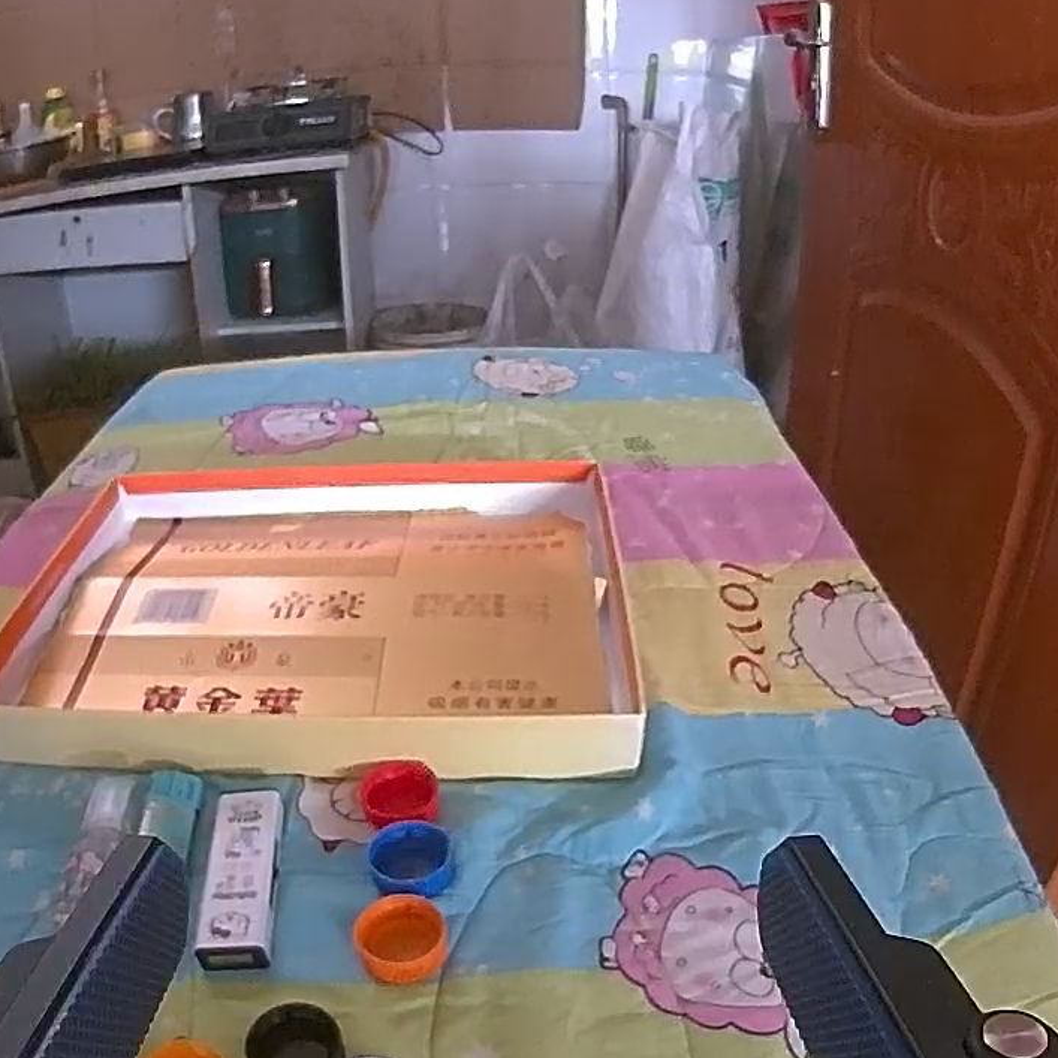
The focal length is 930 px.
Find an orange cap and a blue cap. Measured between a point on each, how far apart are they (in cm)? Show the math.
Orange cap: at (401, 939), depth: about 29.9 cm
Blue cap: at (409, 858), depth: about 33.1 cm
Offset across the image: about 2.0 cm
Depth offset = 33.1 - 29.9 = 3.2 cm
Distance = sqrt(offset across the image^2 + depth offset^2) = sqrt(2.0^2 + 3.2^2) = 3.8 cm
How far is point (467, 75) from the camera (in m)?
2.009
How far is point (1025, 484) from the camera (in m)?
0.702
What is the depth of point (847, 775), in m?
0.361
